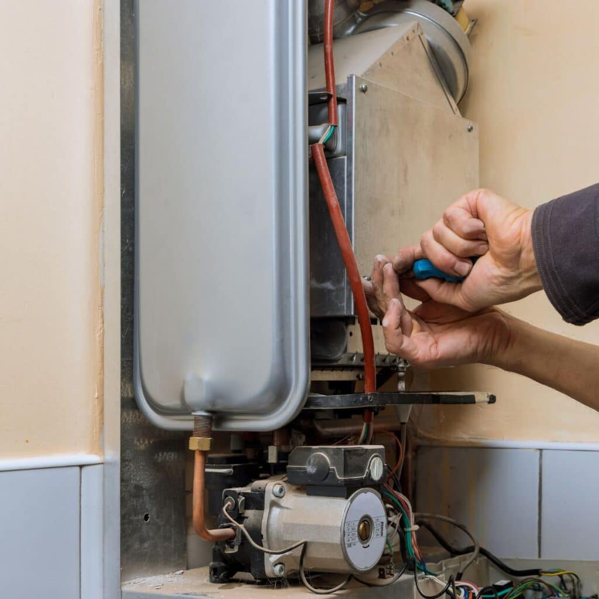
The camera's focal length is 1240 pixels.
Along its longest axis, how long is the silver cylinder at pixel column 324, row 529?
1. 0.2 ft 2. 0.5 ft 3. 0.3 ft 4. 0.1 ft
2
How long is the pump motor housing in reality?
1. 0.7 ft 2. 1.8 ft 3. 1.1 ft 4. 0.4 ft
1
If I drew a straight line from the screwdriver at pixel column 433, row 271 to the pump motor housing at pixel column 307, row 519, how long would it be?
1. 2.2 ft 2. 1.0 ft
2
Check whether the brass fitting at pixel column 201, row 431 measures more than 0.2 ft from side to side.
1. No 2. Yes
1
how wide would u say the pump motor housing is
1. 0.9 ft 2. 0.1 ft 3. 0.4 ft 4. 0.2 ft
3
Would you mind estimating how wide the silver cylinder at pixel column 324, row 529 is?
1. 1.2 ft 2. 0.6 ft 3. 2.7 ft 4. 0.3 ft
4
